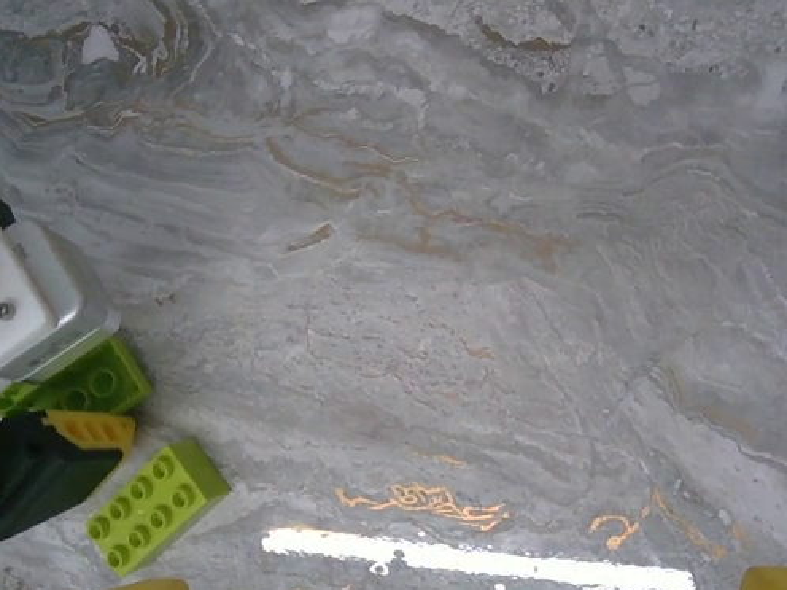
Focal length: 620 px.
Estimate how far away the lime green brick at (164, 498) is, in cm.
28.4
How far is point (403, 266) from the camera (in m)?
0.263
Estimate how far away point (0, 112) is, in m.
0.315
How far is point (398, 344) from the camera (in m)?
0.265
